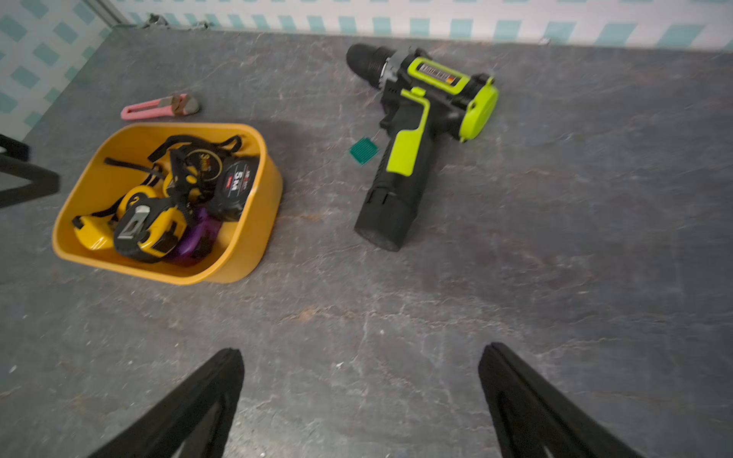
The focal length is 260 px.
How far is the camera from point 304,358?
0.246 metres

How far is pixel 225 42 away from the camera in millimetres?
466

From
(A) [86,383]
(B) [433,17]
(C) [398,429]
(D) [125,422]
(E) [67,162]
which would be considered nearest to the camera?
(C) [398,429]

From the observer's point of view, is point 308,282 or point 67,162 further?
point 67,162

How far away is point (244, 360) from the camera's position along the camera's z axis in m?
0.257

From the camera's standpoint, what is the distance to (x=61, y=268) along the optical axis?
0.353 m

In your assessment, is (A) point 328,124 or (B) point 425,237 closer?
(B) point 425,237

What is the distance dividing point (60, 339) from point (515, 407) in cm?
48.2

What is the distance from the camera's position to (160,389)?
0.867 feet

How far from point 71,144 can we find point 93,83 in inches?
5.67

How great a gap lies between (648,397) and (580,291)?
0.249ft

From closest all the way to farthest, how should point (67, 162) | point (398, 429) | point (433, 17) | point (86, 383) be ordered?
point (398, 429) → point (86, 383) → point (433, 17) → point (67, 162)

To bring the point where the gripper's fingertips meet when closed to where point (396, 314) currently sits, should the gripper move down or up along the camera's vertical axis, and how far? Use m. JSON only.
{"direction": "down", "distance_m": 0.031}

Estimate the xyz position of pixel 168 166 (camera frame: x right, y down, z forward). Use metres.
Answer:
(-0.272, -0.073, 0.363)

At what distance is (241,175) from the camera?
0.939 feet

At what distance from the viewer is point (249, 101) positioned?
0.396m

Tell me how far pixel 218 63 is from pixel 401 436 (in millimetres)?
561

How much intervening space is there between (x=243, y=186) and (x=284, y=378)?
188 mm

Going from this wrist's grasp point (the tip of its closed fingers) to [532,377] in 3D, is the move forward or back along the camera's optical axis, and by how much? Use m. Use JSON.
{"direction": "back", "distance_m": 0.021}

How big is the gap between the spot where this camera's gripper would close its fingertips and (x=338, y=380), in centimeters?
16.4

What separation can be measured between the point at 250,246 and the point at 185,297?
4.55 inches

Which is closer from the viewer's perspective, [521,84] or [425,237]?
[425,237]

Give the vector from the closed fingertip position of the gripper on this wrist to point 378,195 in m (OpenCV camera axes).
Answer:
(0.016, -0.073, 0.141)

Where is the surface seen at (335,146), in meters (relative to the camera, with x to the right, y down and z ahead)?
(-0.033, -0.091, 0.331)

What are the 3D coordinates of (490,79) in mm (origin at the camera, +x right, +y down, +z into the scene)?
(127, -130, 252)

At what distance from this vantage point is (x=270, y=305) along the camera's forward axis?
0.272 metres

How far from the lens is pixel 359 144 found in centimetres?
32.3
